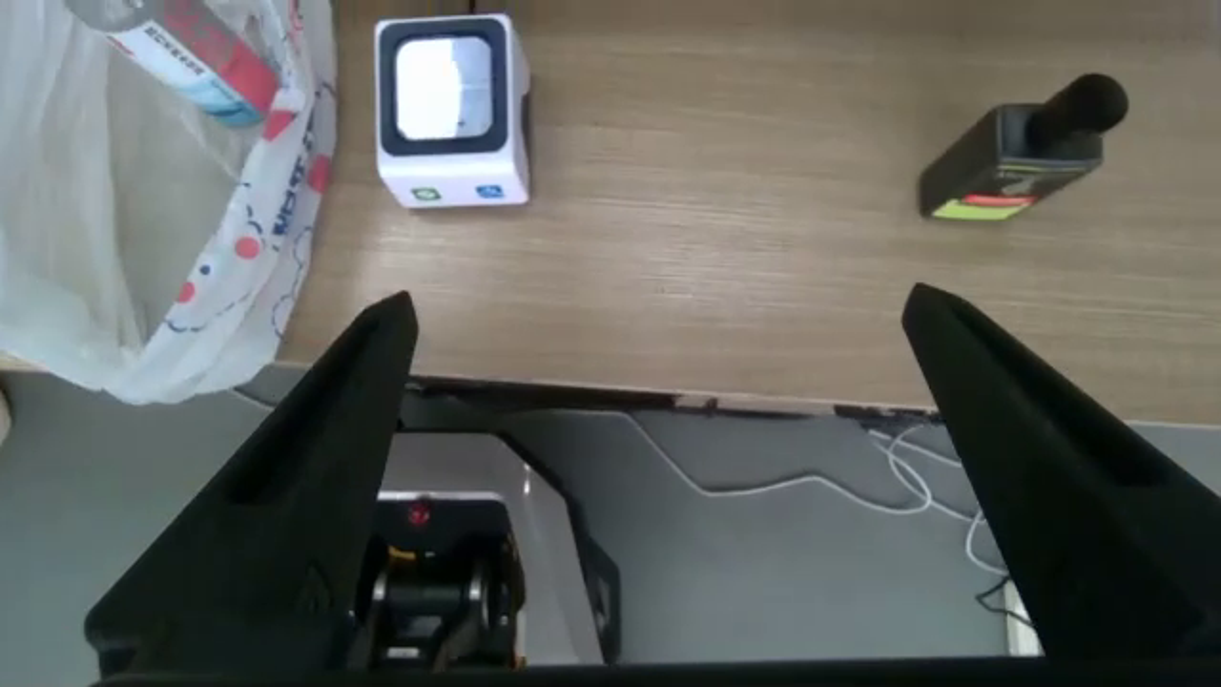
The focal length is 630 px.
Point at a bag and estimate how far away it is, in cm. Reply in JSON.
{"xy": [159, 203], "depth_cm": 46.2}
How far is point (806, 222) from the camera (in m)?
0.45
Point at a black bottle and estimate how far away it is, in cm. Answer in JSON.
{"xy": [1027, 149], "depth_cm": 34.9}
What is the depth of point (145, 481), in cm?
117.6
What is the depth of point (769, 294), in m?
0.44
